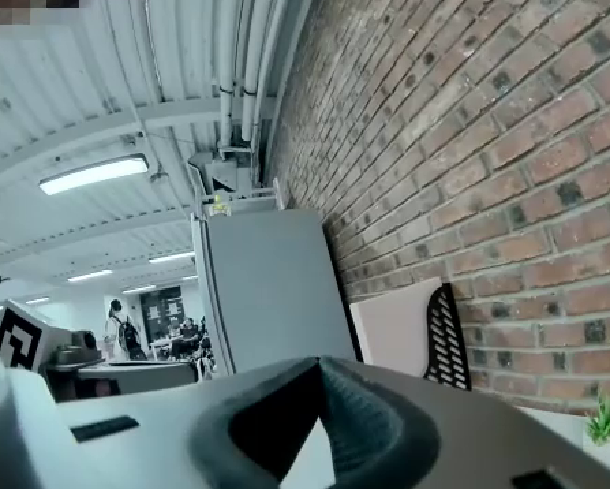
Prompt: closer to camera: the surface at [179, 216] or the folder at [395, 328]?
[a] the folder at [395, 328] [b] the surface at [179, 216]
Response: [a]

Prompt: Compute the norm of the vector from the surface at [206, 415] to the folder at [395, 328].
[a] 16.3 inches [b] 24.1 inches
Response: [a]

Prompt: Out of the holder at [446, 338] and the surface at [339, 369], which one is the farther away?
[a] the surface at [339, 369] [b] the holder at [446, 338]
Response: [b]

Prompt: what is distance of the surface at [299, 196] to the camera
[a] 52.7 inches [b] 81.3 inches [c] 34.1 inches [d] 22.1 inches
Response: [a]

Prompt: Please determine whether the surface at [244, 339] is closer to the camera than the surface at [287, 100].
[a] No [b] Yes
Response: [b]

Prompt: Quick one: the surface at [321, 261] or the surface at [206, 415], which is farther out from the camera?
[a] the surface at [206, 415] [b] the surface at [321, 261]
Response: [b]

